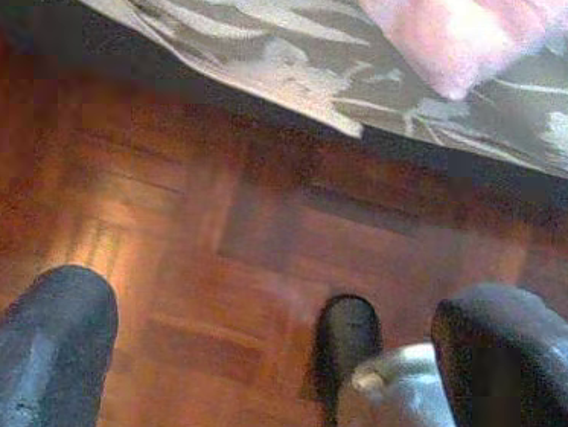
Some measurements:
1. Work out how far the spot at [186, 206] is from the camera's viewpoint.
64.1 cm
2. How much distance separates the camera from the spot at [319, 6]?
36.3 cm
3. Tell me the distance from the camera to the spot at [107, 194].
62.9 cm
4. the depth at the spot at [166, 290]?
63.5 cm
